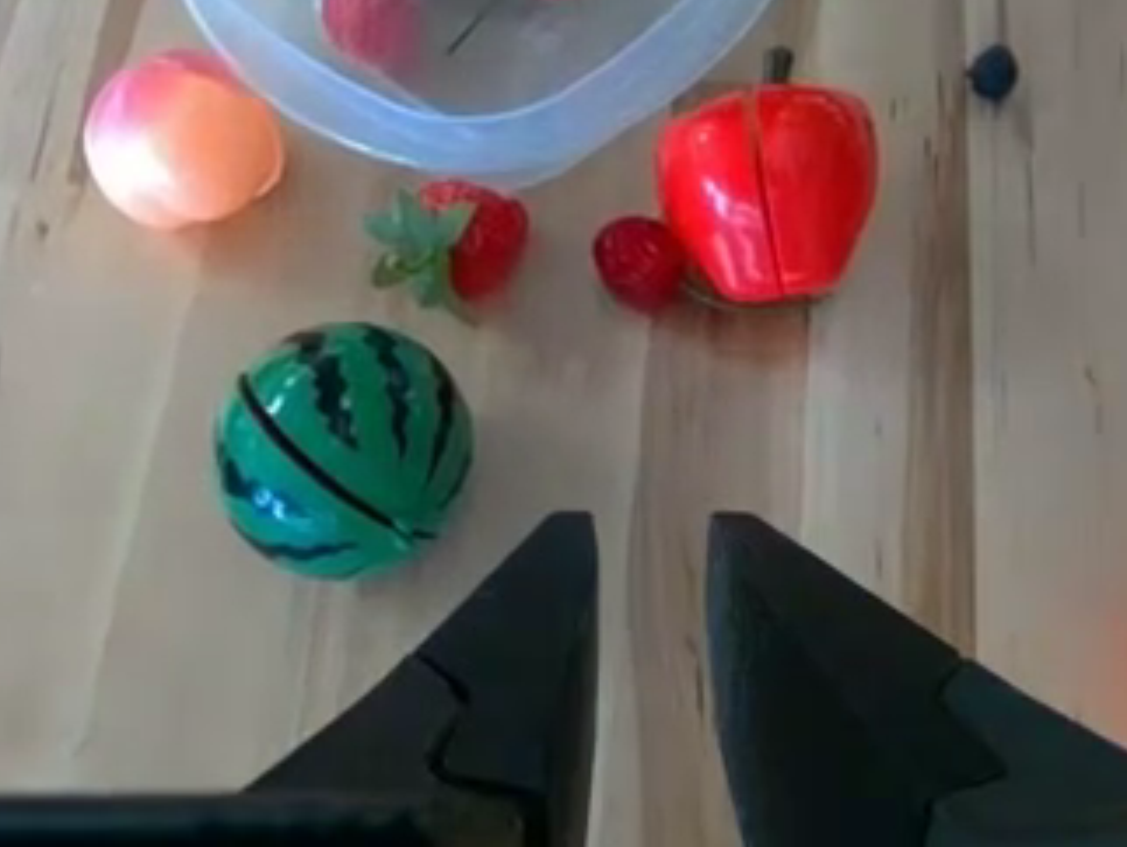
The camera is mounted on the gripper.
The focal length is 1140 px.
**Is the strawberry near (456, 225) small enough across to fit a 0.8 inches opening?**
No

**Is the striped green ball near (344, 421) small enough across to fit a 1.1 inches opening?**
No

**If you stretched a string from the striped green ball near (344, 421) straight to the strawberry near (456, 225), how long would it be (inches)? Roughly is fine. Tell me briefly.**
Estimated: 3 inches.

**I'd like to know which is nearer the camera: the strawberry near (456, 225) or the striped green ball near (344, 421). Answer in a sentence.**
The striped green ball is closer.

